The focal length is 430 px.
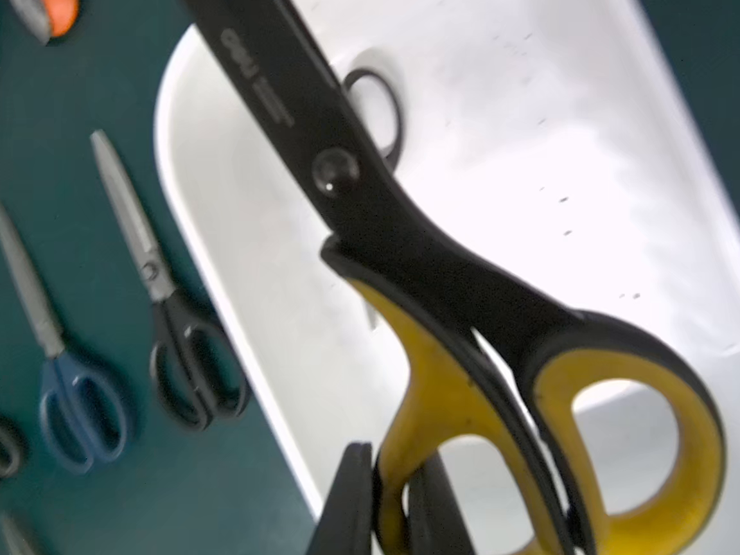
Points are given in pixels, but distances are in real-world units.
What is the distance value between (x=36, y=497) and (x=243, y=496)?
6.56 inches

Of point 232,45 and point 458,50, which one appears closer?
point 232,45

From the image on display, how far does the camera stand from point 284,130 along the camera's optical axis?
0.066 m

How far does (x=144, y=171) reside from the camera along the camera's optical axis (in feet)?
0.793

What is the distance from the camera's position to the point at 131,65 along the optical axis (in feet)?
0.756

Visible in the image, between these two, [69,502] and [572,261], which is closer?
[572,261]

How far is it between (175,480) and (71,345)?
0.340 ft

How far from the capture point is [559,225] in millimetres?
189

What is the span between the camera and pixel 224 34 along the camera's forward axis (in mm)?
62

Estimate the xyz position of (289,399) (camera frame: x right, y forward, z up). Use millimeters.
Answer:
(-33, 184, -46)

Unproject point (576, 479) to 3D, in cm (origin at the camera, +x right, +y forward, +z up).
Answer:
(4.0, 8.8, -3.6)

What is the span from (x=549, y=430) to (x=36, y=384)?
0.335 m

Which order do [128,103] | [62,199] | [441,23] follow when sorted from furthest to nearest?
[62,199] → [128,103] → [441,23]

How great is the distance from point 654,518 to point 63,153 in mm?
313

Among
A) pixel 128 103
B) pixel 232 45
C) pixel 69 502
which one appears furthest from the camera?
pixel 69 502

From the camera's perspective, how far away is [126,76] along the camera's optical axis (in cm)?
23.3

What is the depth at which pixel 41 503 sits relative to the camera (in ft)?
1.037

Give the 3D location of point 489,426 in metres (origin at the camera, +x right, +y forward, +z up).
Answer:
(0.021, 0.079, -0.024)

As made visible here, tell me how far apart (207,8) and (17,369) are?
1.090 feet

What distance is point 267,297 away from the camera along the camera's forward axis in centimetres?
19.1

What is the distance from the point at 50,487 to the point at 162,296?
0.171 meters

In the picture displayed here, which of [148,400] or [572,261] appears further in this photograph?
[148,400]

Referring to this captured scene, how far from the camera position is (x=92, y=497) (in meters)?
0.302
